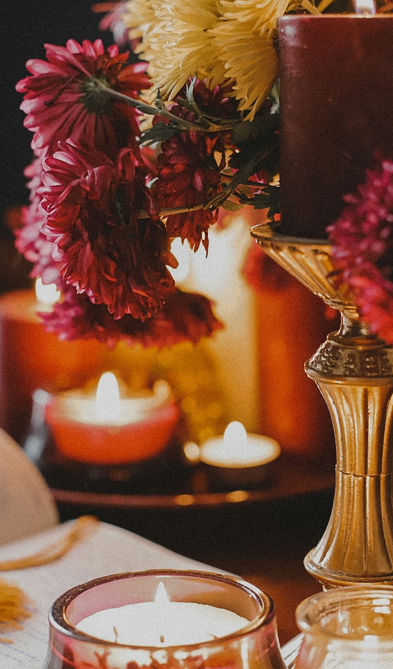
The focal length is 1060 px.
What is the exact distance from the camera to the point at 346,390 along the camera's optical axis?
0.50 meters

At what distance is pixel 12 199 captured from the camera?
2.07 metres

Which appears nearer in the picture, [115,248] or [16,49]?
[115,248]

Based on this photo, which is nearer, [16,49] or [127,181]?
[127,181]

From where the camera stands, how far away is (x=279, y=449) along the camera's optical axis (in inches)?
31.3

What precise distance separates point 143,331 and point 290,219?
0.42 feet

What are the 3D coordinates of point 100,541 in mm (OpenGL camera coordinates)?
(-63, -136, -699)

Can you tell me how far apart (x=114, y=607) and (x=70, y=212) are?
19 centimetres

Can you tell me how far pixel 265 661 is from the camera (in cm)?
46

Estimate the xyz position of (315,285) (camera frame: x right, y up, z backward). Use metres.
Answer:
(0.05, 0.02, -0.48)

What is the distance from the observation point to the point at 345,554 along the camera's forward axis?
518 millimetres

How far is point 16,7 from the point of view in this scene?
175 centimetres

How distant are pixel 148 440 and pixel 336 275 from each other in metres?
0.34

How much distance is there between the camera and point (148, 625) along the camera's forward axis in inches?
19.0

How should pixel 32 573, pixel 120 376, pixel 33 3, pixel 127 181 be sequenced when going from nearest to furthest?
1. pixel 127 181
2. pixel 32 573
3. pixel 120 376
4. pixel 33 3

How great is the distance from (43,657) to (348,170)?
0.98 feet

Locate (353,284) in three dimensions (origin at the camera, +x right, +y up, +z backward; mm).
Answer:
(57, 18, -390)

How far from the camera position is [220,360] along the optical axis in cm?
86

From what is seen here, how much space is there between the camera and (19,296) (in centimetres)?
98

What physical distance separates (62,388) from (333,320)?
22cm

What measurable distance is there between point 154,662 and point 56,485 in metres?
0.36

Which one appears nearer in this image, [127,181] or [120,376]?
[127,181]

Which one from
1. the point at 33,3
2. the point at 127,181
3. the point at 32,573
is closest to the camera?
the point at 127,181
